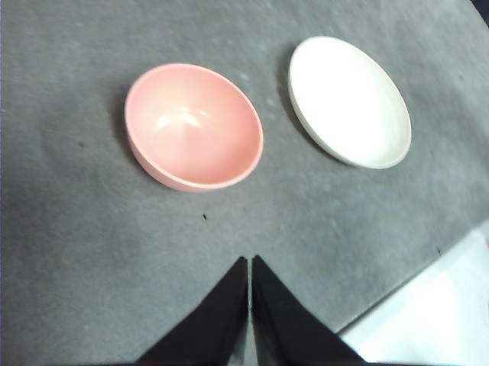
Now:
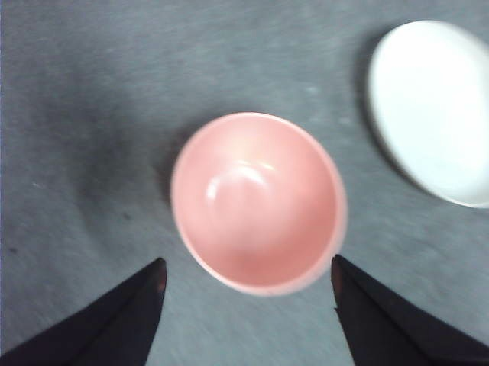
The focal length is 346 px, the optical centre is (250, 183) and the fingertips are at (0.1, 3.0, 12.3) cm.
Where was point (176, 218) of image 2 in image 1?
[128, 130]
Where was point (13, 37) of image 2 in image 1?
out of view
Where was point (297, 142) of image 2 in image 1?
[230, 94]
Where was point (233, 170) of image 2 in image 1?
[175, 114]
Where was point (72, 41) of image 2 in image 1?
[47, 13]
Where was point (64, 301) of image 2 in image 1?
[18, 202]
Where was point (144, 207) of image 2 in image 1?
[97, 139]
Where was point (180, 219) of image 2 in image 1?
[130, 129]
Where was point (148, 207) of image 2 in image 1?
[101, 140]
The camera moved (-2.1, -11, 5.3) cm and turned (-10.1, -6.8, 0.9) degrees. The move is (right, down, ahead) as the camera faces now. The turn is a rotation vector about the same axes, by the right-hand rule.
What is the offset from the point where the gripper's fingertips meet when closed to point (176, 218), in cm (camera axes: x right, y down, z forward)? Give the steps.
Same point in image 1: (128, 130)
Lens distortion: small
With the camera's turn undone = (128, 130) rotated by (10.1, 6.8, -0.9) degrees = (167, 70)
Disparity in y = 70 - 218 = -148 px
Pixels from centre = 70 - 183 = -113 px
Depth = (focal length * move down - pixels from centre * move ahead) / disparity = (346 * (-11) - (-113) * 5.3) / (-148) = (-3806 - (-598.9)) / (-148) = -3207.1 / (-148) = 21.7 cm
Right of the camera = (x - centre x) * depth / focal length = (176 - 250) * 21.7 / 346 = -4.6 cm
Down from the camera = (y - centre y) * depth / focal length = (218 - 183) * 21.7 / 346 = 2.2 cm
Offset = (right, down, depth) - fingertips = (-4.6, 2.2, 21.7) - (0.1, 3.0, 12.3) = (-4.7, -0.8, 9.4) cm
Between the fingers? no
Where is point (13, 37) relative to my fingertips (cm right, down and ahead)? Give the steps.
Same point in image 1: out of view, so can't triangulate
Estimated depth ~ 26.0 cm
Right of the camera = (x - centre x) * depth / focal length = (13 - 250) * 26.0 / 346 = -17.8 cm
Down from the camera = (y - centre y) * depth / focal length = (37 - 183) * 26.0 / 346 = -11.0 cm
Offset = (right, down, depth) - fingertips = (-17.8, -11.0, 26.0) - (0.1, 3.0, 12.3) = (-17.9, -14.0, 13.7) cm
Between the fingers? no
